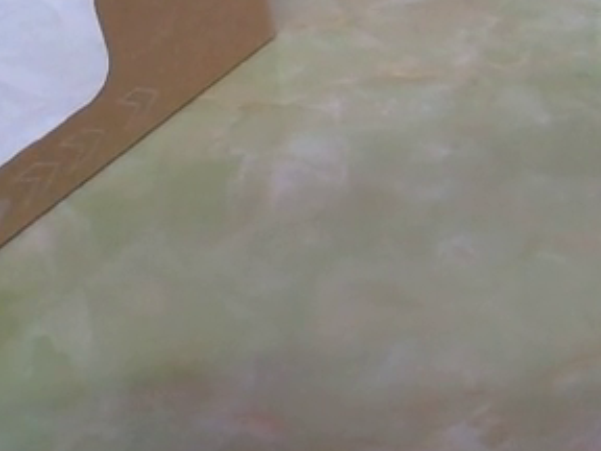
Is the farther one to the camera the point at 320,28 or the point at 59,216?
the point at 320,28

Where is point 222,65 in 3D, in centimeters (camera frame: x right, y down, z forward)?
(-2.3, -4.8, 24.9)

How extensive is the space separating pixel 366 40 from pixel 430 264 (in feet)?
0.305

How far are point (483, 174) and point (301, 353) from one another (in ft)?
0.239

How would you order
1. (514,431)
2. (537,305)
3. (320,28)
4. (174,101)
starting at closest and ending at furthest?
(514,431), (537,305), (174,101), (320,28)

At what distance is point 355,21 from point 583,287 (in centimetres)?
12.3

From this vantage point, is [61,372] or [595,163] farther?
[595,163]

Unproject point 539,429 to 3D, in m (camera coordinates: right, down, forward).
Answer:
(0.051, 0.043, 0.169)

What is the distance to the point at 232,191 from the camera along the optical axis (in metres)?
0.222

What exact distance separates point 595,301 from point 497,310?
0.024 m

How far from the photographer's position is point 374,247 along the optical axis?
0.206 metres

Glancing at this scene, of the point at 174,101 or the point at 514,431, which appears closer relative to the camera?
the point at 514,431

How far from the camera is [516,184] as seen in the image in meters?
0.215

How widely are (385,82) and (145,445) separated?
0.421 ft

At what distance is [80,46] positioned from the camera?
23.7 centimetres

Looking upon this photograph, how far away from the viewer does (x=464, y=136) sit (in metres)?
0.229

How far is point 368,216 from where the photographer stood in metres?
0.213

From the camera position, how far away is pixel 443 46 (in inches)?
10.09

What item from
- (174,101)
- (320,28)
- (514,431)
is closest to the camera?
(514,431)

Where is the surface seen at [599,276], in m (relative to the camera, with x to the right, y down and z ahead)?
(0.074, 0.013, 0.193)

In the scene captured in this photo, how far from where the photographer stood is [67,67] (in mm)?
231

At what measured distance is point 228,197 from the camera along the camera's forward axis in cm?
22.1
